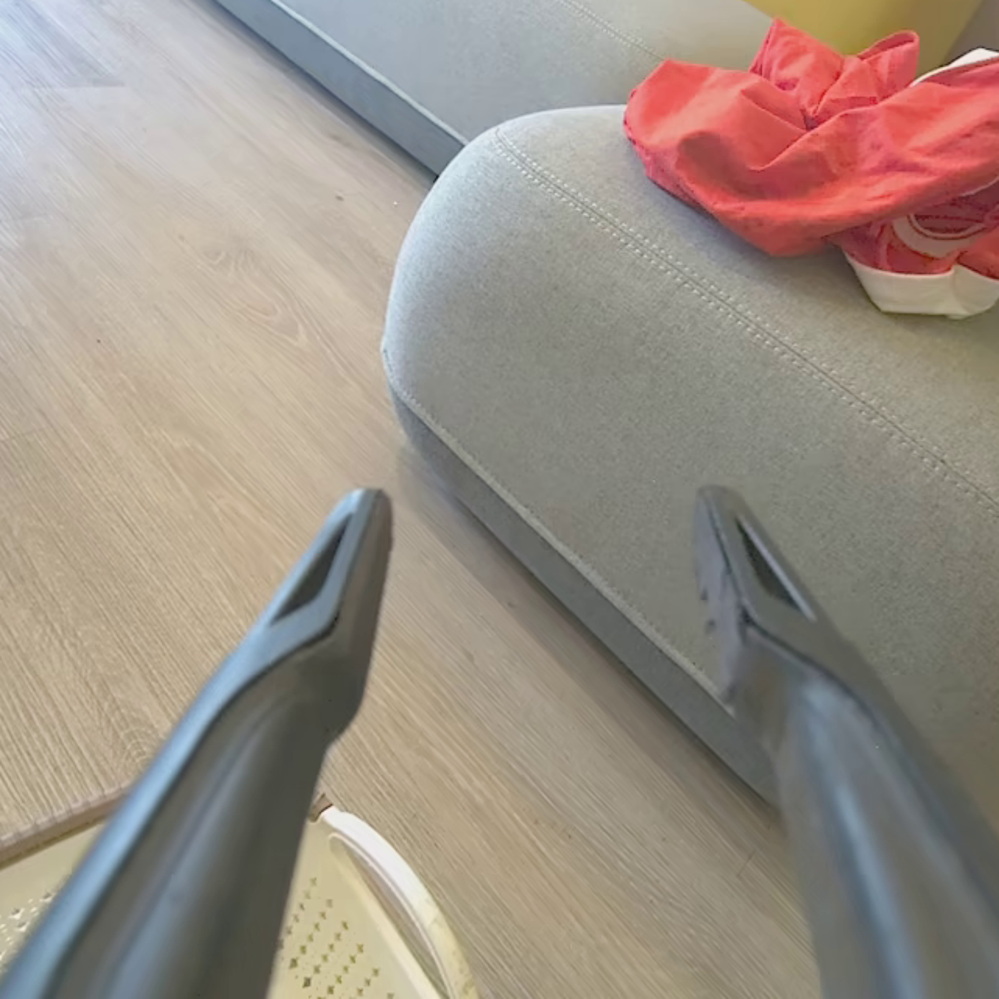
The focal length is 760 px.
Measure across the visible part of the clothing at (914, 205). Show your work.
Physical span ~ 13.6 cm
Edges: (909, 310), (921, 76)
Span in pixels = sqrt((921 - 909)**2 + (310 - 76)**2) = 234 px
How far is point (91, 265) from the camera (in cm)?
78.8
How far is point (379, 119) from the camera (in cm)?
115.1
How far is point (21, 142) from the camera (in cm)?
89.8
